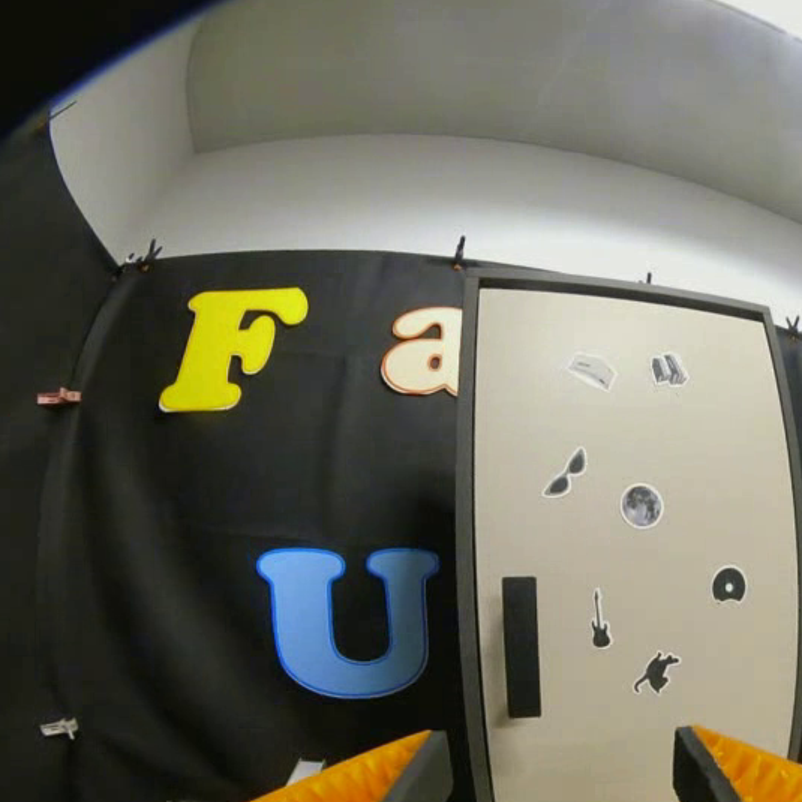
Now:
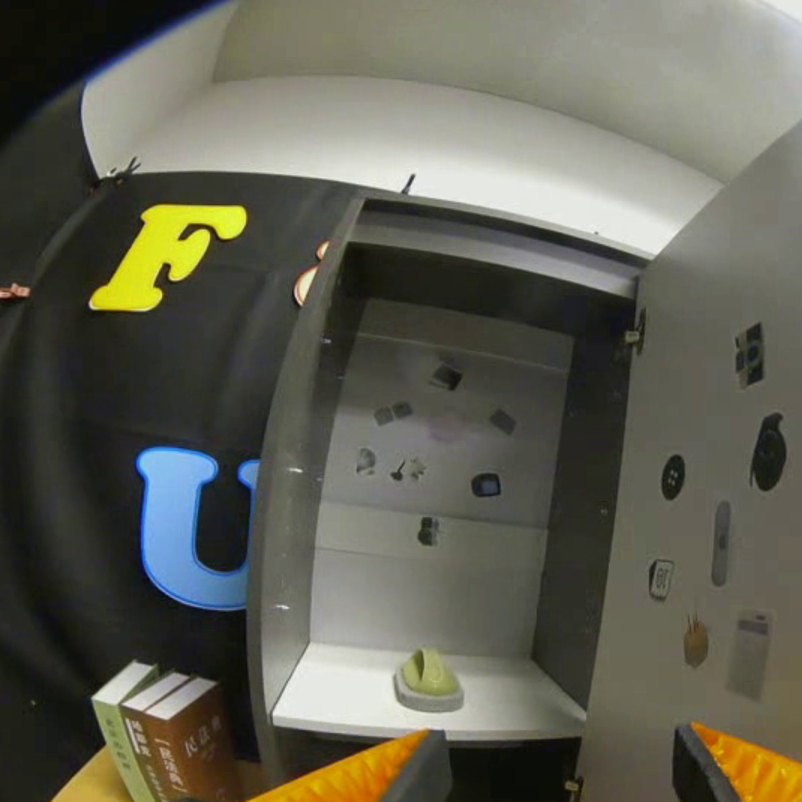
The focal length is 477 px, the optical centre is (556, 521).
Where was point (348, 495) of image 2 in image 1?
hidden
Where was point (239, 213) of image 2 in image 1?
[297, 295]
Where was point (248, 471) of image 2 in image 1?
[377, 562]
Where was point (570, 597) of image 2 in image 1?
hidden
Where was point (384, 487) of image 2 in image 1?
hidden
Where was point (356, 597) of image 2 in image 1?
hidden
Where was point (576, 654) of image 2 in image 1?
hidden
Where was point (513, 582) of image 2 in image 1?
hidden
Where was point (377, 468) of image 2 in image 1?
hidden
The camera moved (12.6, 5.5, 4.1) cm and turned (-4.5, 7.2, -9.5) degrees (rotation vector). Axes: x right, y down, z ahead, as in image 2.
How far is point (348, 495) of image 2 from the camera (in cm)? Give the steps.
Match in image 1: hidden, so can't triangulate
Depth ~ 70.3 cm
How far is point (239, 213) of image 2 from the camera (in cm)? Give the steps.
Match in image 1: (297, 295)
Lens distortion: too large to triangulate
Depth ~ 64.5 cm
